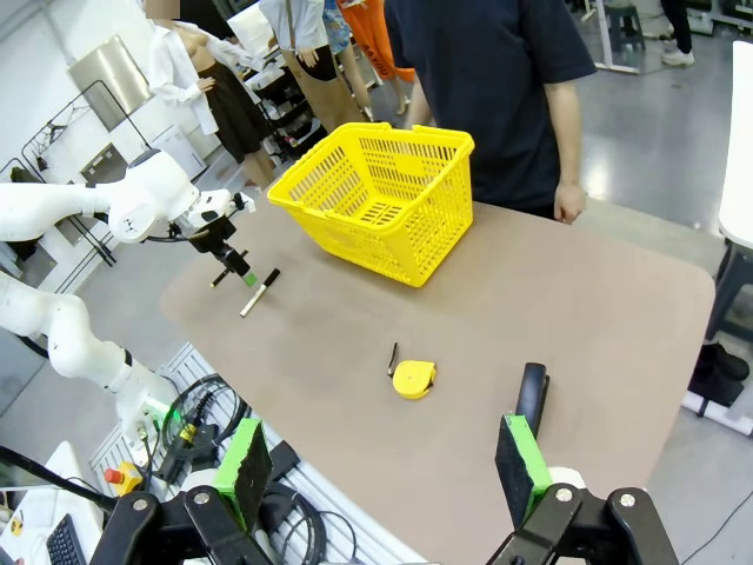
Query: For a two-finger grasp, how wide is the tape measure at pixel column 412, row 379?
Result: I'd say 0.061 metres.
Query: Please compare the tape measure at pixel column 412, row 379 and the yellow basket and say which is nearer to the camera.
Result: The tape measure.
